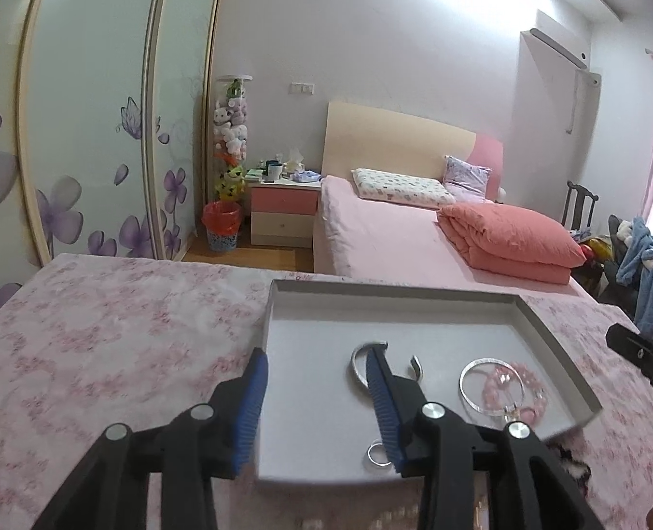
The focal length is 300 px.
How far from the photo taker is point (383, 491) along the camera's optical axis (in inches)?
6.07

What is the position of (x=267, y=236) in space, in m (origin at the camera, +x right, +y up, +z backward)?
(-0.406, 0.201, -2.005)

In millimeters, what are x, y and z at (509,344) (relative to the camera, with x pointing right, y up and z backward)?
(225, -93, -303)

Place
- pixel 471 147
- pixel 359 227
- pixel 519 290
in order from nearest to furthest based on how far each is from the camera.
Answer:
pixel 519 290
pixel 359 227
pixel 471 147

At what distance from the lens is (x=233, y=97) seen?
66.32 inches

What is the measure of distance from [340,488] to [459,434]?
118mm

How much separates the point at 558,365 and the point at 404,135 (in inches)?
81.75

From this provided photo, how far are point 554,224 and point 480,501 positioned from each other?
154.2 centimetres

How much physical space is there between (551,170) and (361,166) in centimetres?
196.8

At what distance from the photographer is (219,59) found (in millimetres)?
1680

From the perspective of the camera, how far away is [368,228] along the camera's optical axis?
137.9 cm

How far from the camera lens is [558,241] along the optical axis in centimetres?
109.7

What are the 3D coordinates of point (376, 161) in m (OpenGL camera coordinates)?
(0.367, 0.767, -2.078)

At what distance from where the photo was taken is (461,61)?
1.755m

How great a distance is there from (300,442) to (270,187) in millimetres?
1813

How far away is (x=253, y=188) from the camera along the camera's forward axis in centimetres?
185.6

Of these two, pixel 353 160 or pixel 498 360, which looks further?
pixel 353 160

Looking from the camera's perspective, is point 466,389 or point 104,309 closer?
point 466,389

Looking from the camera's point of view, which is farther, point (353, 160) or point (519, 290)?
point (353, 160)

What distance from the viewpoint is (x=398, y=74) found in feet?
6.000

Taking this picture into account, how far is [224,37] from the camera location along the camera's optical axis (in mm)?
1595

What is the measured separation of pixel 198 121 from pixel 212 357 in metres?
2.042

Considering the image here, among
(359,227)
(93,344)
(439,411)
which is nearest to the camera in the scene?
(439,411)
